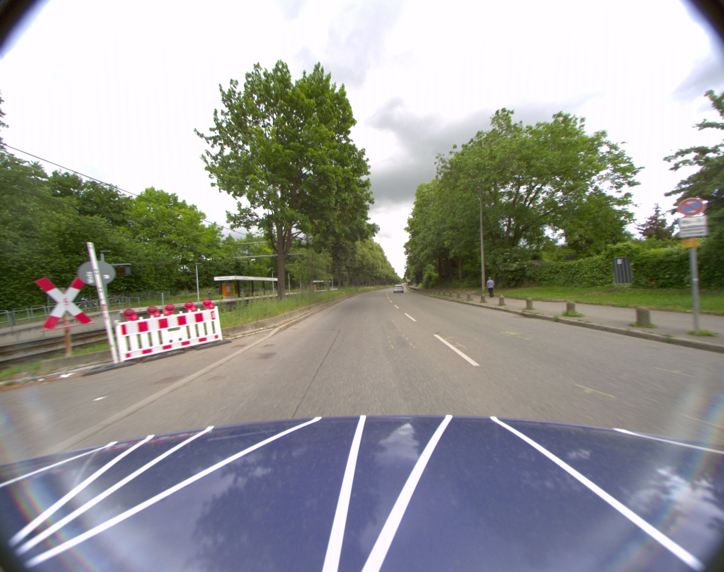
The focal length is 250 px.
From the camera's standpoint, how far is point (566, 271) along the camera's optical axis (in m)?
19.7

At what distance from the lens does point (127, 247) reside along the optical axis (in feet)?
75.7

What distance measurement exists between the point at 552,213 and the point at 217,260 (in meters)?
42.5

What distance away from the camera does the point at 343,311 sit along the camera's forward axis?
1631 centimetres

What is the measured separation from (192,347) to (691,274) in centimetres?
2184

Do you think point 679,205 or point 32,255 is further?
point 32,255

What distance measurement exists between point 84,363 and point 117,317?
563 inches

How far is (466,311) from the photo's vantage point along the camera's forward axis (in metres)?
14.4

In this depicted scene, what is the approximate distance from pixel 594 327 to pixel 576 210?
15.1 meters

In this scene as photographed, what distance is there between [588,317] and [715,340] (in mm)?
3999

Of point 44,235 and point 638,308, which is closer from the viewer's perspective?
point 638,308

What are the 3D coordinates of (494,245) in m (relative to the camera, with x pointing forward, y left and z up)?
(26.20, -13.54, 4.42)

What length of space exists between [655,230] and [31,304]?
5957 cm

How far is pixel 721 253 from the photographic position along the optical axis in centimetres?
1168

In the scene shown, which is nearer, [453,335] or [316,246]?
[453,335]

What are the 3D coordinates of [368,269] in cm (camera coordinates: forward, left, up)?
(5250, -101, 401)

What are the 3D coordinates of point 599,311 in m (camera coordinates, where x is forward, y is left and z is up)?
(11.08, -10.29, -1.00)

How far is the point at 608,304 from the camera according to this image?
38.6 feet

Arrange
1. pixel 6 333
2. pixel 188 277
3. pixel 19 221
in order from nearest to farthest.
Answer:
1. pixel 6 333
2. pixel 19 221
3. pixel 188 277

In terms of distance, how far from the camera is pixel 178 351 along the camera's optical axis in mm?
6696

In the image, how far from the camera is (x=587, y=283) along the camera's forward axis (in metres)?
18.1

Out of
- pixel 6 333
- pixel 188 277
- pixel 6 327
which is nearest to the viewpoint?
pixel 6 333

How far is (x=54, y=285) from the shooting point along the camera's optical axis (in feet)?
60.1
